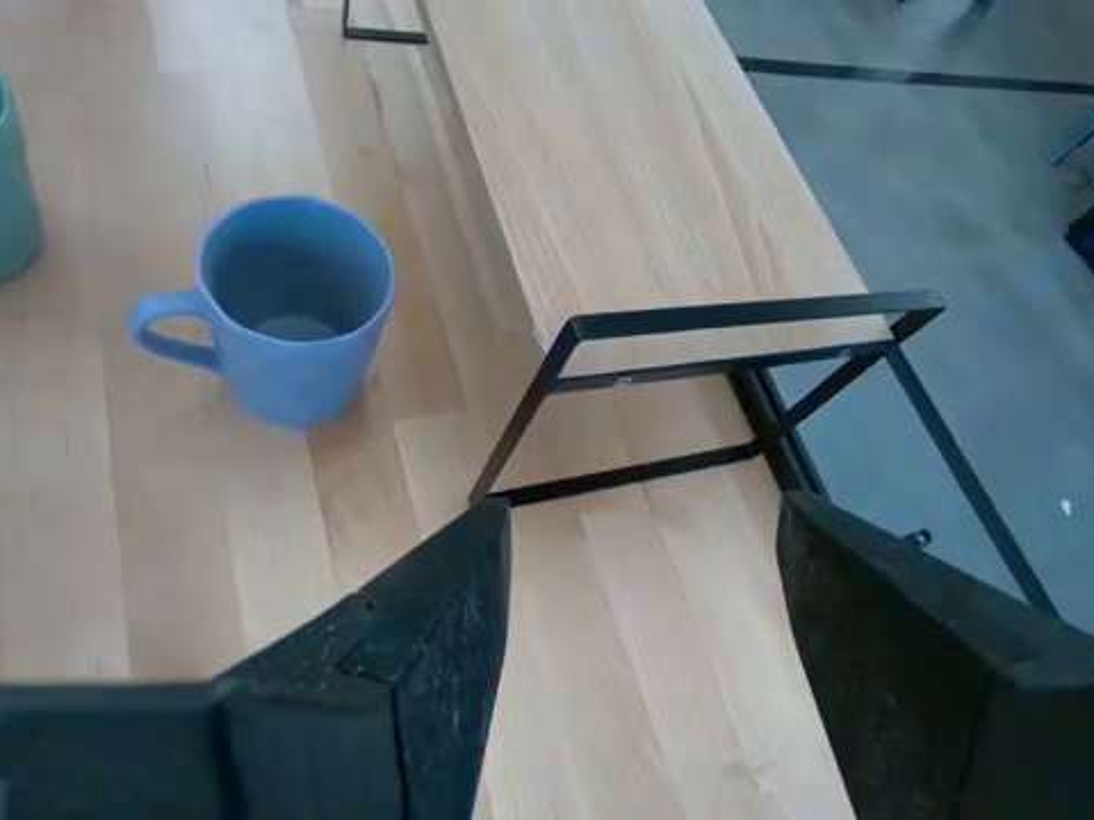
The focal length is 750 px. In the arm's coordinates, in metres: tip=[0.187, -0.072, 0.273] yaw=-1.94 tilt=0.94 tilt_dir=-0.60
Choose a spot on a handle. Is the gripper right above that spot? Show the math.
Handle: pixel (158, 306)
Where the gripper would land: (407, 760)
Gap right in the picture ≈ -0.139 m
Gap up in the picture ≈ 0.168 m
Picture right, in the arm's axes = (cos(yaw), sin(yaw)) = (cos(-1.94), sin(-1.94)) = (-0.361, -0.933)
Picture up, in the arm's axes = (-sin(yaw), cos(yaw)) = (0.933, -0.361)
Move = gap right × picture right + gap up × picture up = -0.139 × (-0.361, -0.933) + 0.168 × (0.933, -0.361) = (0.207, 0.069) m
Goal = tip + move = (0.187, -0.072) + (0.207, 0.069) = (0.394, -0.003) m
Length of the move = √(0.207² + 0.069²) = 0.218 m
Lined up (within 0.02 m)? 0.218 ≥ 0.02, so no
